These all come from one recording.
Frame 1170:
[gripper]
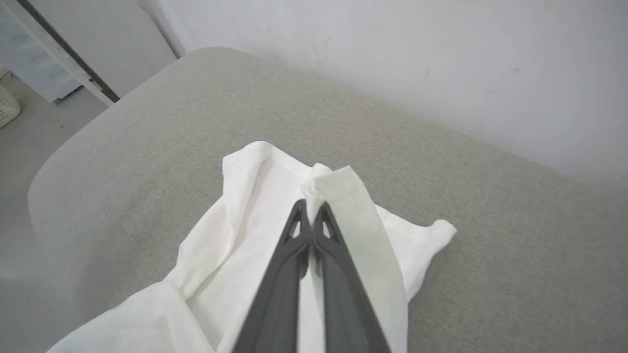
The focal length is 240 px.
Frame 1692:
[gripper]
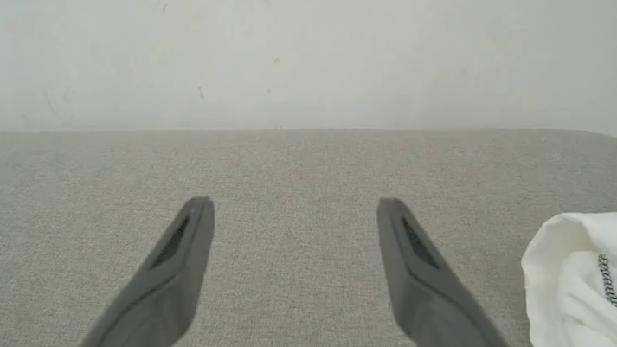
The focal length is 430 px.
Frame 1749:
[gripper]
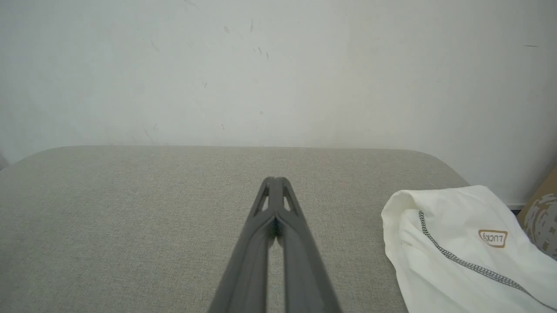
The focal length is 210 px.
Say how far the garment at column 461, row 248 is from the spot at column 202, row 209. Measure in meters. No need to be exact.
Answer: 0.33 meters
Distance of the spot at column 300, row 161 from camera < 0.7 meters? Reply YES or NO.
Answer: YES
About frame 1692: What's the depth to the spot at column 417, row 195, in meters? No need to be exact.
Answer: 0.39 meters
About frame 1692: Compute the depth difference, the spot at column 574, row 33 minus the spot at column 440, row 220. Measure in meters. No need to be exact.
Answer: 0.22 meters
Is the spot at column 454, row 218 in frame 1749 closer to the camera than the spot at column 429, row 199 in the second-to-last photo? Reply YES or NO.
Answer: YES
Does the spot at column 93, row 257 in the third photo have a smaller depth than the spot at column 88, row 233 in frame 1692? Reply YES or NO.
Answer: YES
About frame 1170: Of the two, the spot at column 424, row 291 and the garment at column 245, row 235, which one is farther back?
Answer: the garment at column 245, row 235
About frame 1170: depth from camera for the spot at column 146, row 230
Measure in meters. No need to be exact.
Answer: 0.30 meters
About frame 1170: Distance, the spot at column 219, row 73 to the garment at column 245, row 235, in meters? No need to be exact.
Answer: 0.36 meters
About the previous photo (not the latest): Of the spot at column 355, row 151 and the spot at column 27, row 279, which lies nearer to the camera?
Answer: the spot at column 27, row 279
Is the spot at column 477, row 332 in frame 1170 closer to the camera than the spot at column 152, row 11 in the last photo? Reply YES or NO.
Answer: YES
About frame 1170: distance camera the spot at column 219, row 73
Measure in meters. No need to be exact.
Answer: 0.49 meters
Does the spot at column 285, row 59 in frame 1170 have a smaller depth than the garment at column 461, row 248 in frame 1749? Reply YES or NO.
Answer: NO
